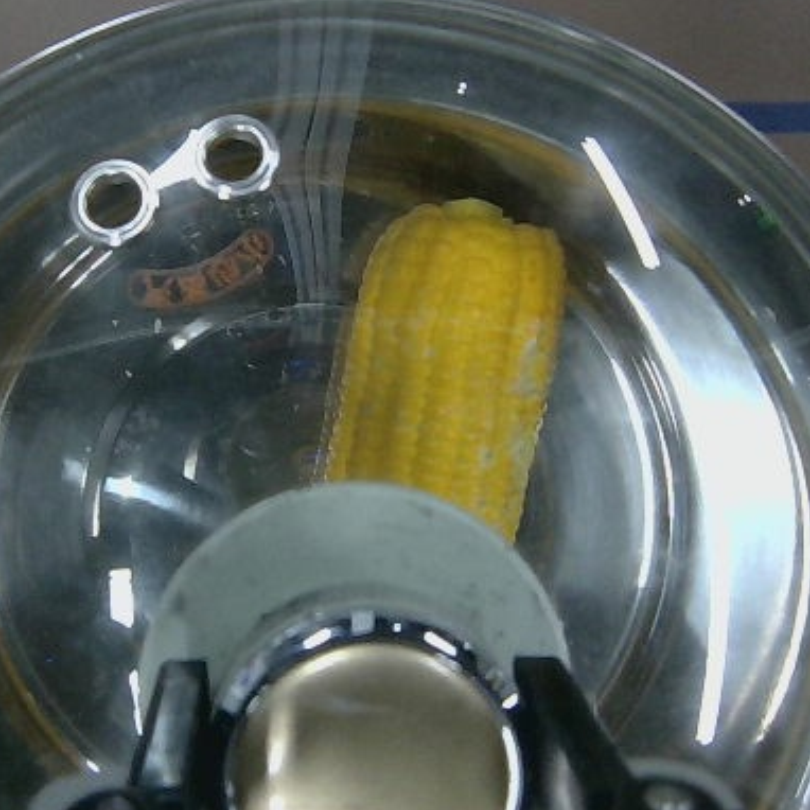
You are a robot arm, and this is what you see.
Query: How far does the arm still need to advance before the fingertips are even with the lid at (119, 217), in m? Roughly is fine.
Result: Approximately 0.06 m.
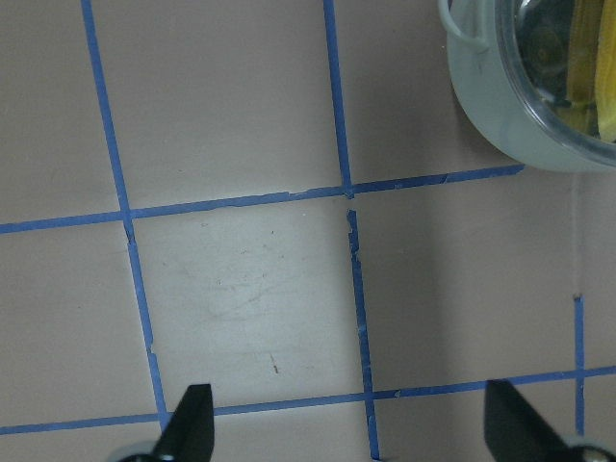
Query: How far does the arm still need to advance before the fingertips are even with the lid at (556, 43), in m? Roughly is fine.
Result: Approximately 0.26 m.
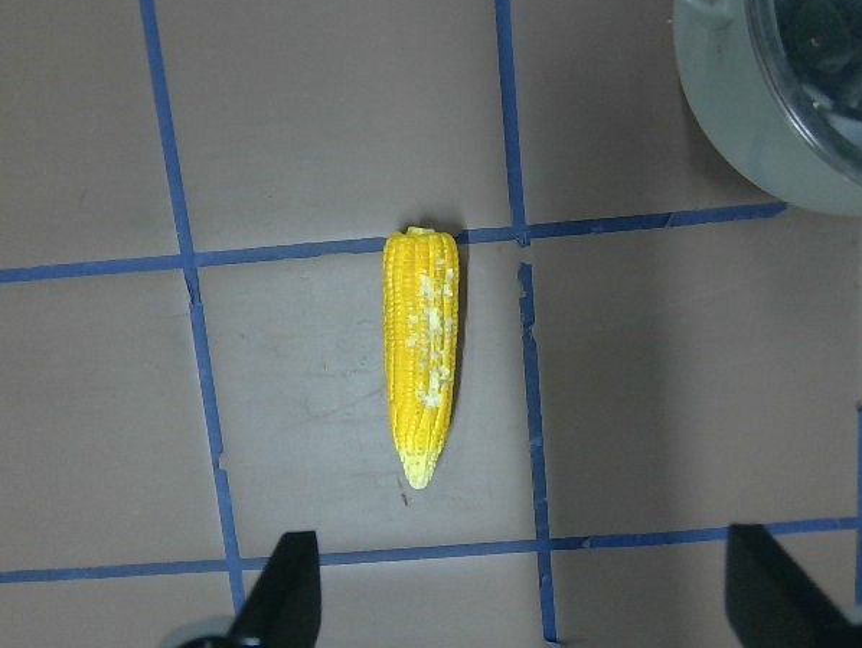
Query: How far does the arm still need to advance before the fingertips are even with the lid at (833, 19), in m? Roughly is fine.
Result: Approximately 0.26 m.
